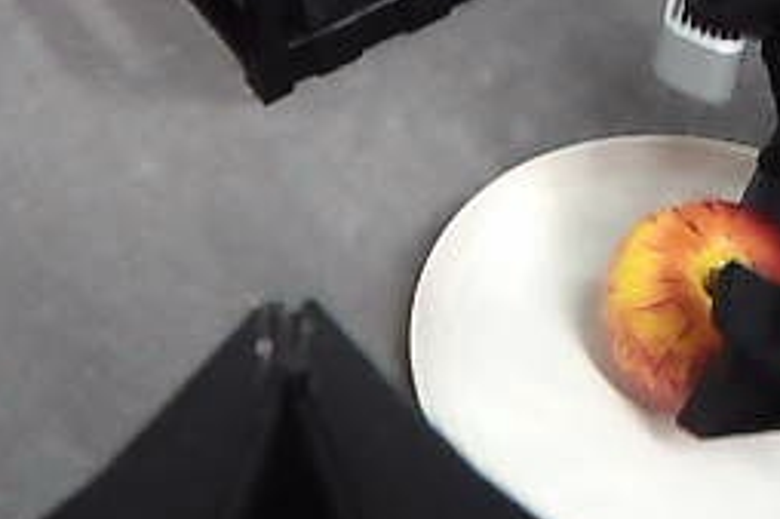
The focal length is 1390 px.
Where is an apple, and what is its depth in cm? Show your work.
Position in the image: (664, 271)
Endpoints: (611, 361), (762, 217)
Size in the image = √((762 − 611)² + (361 − 217)²) = 209 px
Real size ≈ 7.2 cm
Distance from the camera = focal length × real size / size in the image = 1390 × 7.2 / 209 = 47.9 cm
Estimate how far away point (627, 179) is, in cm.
55.8
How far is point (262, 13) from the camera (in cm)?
57.6
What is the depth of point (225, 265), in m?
0.549
